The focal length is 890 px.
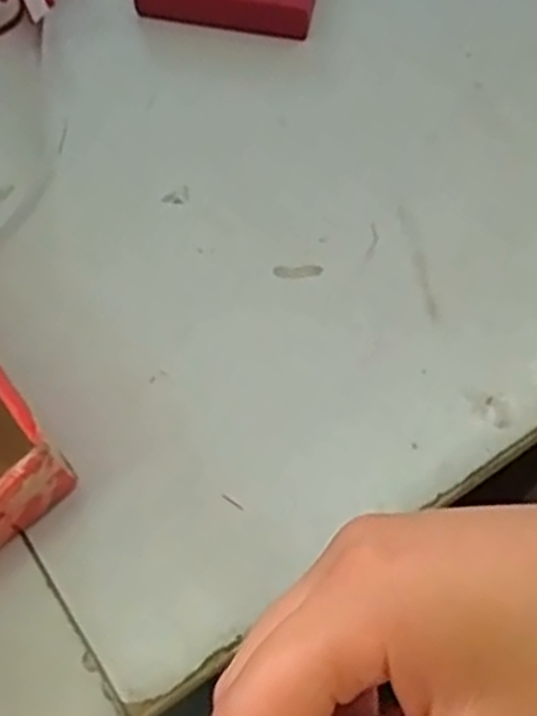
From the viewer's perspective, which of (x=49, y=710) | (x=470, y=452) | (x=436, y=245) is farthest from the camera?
(x=436, y=245)

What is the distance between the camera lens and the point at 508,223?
0.426 metres

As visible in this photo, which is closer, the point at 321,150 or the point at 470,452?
the point at 470,452

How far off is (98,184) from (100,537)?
6.76 inches

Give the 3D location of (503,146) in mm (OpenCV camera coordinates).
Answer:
(118, -106, 446)

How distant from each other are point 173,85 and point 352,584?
1.105 ft

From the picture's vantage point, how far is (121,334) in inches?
15.86

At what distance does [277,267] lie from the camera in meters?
0.416

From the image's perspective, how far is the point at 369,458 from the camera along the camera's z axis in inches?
15.02

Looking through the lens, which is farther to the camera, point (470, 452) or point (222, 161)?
point (222, 161)

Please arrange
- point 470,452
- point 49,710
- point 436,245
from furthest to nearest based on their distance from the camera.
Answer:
point 436,245 → point 470,452 → point 49,710

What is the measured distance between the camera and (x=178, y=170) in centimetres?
43.4

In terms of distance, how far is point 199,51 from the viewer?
46.5 centimetres

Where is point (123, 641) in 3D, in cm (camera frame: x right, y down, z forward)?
(-5.7, 11.2, 35.4)

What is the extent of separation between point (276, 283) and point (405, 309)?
60 mm

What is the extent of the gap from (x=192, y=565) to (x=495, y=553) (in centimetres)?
20.4

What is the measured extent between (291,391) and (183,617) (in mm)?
105

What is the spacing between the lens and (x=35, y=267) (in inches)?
16.43

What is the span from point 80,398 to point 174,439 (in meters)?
0.045

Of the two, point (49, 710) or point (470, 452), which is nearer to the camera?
point (49, 710)

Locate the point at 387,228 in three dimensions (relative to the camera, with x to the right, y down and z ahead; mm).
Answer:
(57, -62, 425)

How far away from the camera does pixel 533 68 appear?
46.0cm

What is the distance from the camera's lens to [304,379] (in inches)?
15.52
